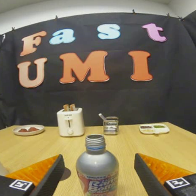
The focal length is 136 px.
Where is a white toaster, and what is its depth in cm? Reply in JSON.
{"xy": [70, 122], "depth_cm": 70.2}
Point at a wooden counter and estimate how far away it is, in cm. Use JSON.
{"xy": [192, 150], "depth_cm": 37.2}
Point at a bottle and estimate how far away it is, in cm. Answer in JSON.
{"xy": [97, 169], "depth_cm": 18.1}
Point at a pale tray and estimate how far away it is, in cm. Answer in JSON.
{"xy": [154, 129], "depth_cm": 68.4}
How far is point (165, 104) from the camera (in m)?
0.898
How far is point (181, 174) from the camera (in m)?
0.081
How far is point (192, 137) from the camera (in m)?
0.494
